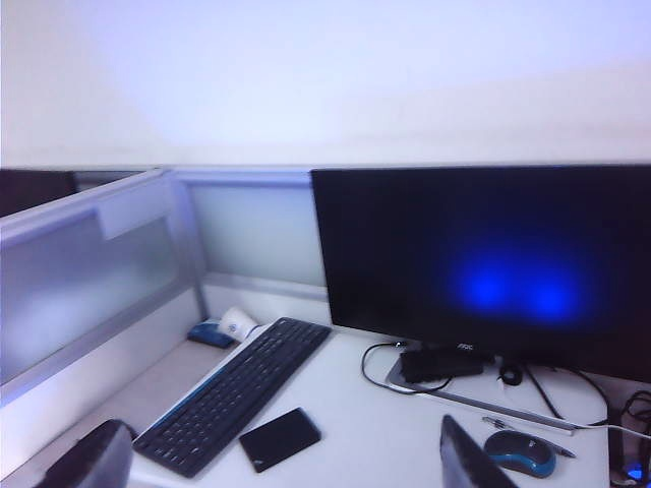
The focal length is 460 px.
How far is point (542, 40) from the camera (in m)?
0.708
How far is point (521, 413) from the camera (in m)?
0.755
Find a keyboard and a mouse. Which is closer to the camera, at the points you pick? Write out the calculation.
Keyboard: pixel (190, 434), depth ≈ 78.0 cm
Mouse: pixel (519, 451), depth ≈ 65.6 cm
Comparison: 65.6 < 78.0
Closer to the camera: mouse
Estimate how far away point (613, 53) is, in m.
0.672
